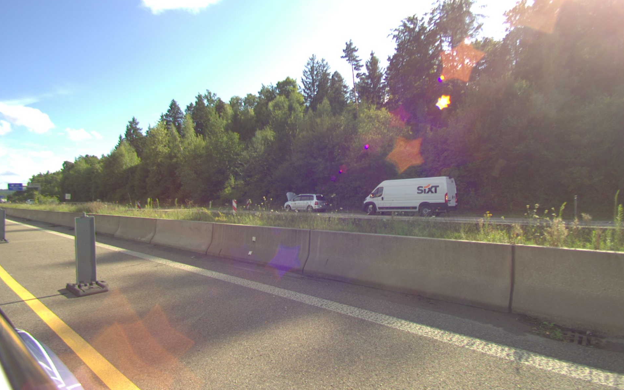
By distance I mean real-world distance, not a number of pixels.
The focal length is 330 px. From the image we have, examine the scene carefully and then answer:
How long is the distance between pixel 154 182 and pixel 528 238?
215 ft

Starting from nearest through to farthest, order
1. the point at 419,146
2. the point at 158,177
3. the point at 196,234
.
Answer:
the point at 196,234 → the point at 419,146 → the point at 158,177

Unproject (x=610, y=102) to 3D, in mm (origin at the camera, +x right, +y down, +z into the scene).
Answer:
(19845, -5992, 22112)

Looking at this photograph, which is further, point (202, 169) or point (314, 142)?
point (202, 169)

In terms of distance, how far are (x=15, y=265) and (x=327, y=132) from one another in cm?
2662

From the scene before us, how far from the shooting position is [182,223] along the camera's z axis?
9.87 meters

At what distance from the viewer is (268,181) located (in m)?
40.1

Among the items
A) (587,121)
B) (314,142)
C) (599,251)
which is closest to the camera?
(599,251)

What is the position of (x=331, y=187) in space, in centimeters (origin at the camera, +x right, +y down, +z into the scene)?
(196, -71, 3377)

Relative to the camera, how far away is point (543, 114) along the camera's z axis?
72.7ft

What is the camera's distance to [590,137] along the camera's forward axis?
21537mm

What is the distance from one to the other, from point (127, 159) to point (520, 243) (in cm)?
8560

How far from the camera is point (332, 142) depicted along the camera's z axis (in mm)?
32094

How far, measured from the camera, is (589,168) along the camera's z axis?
67.9 feet

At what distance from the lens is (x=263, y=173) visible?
41204 millimetres

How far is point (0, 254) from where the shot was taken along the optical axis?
9308mm

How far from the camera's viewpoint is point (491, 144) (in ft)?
77.3

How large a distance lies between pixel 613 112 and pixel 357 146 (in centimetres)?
1724

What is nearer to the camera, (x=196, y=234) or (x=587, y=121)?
(x=196, y=234)

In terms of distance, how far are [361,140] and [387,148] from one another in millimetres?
2776

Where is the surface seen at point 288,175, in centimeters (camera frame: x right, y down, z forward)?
(-276, -226, 3882)

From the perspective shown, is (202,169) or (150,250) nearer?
(150,250)

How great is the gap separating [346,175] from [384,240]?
2669 centimetres
